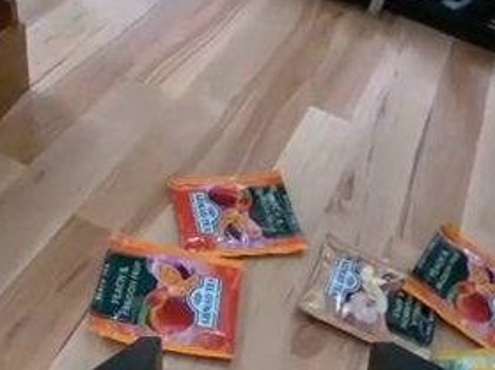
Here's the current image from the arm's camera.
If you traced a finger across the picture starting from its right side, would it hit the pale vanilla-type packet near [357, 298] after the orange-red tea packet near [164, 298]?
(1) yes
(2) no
2
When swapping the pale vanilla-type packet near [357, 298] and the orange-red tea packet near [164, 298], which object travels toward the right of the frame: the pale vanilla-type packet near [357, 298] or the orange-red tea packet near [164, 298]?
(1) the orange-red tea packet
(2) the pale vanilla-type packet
1
